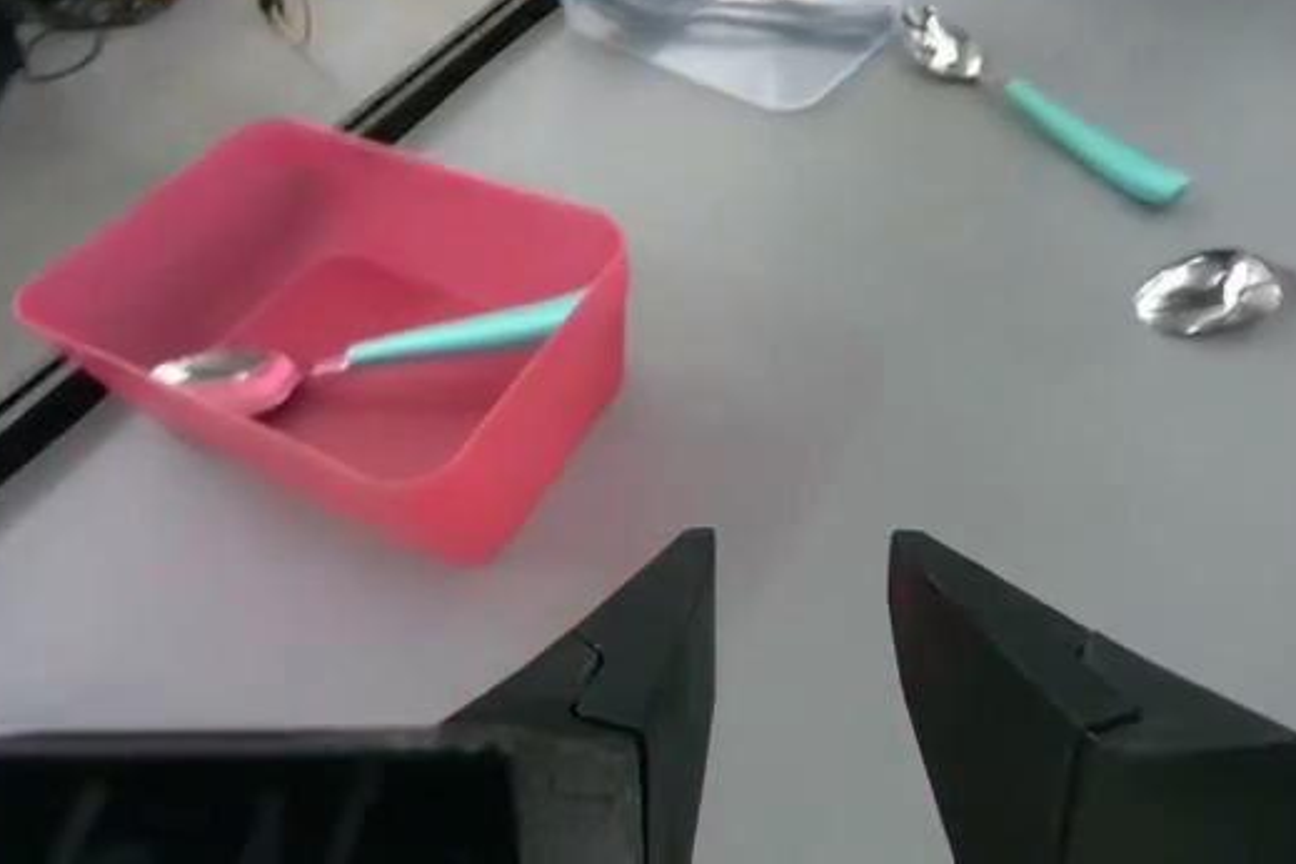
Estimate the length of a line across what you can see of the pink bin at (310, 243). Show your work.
Physical size ≈ 19.2 cm
Opposite edges: (144, 200), (591, 423)
Size in pixels = √((591 − 144)² + (423 − 200)²) = 500 px
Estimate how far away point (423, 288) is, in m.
0.364
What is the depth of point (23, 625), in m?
0.274
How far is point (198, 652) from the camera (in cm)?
26.8
